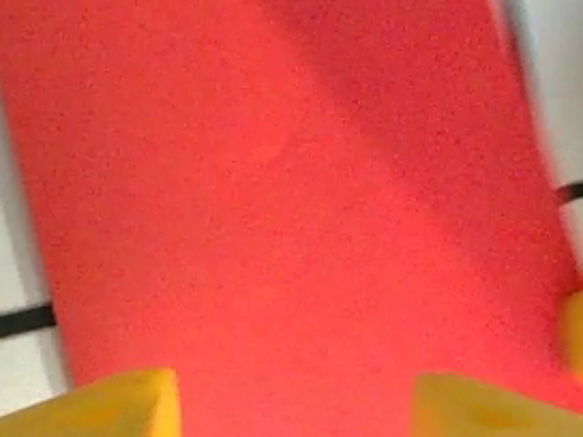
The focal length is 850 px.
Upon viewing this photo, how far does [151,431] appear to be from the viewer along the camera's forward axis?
0.080 m

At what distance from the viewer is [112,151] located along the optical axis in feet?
0.451

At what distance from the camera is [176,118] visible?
14.3 centimetres

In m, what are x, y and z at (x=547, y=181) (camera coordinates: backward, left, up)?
(-0.187, -0.056, 0.008)

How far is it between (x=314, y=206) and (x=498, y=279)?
0.153 ft

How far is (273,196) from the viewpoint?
0.499 feet

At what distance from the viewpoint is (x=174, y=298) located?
14.2cm

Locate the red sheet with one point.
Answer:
[241,101]

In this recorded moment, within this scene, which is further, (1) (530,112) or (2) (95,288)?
(1) (530,112)

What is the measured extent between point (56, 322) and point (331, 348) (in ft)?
0.165

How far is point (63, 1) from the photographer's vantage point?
13.4cm

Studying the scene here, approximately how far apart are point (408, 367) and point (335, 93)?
0.177 feet

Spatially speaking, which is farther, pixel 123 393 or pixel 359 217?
pixel 359 217

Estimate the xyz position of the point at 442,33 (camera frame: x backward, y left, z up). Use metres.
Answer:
(-0.174, -0.031, 0.039)

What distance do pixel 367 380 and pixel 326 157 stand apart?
42mm

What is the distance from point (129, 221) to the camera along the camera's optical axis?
0.138 m

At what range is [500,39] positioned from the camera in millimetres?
182

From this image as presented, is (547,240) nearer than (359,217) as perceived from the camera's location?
No
